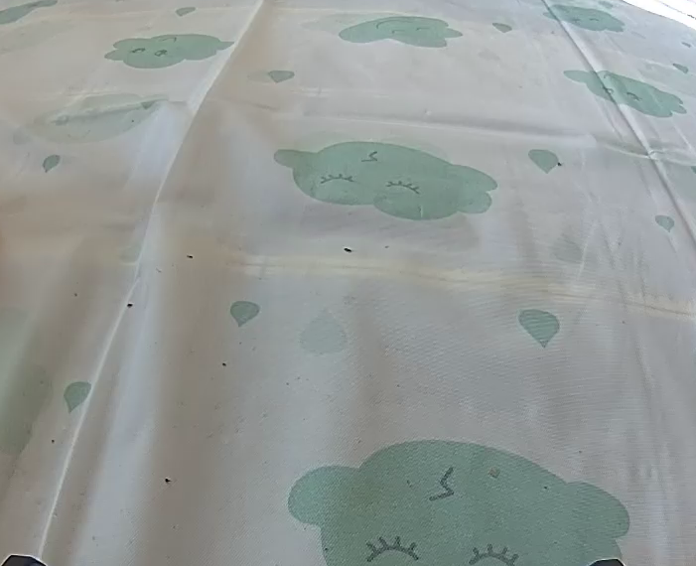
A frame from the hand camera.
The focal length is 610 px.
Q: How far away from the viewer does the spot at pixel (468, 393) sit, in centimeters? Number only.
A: 14
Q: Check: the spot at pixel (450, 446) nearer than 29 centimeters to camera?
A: yes
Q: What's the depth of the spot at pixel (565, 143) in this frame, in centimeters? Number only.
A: 23
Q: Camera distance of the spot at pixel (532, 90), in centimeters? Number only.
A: 27
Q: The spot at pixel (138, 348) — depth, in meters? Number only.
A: 0.15
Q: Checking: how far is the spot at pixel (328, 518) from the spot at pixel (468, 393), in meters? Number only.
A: 0.05
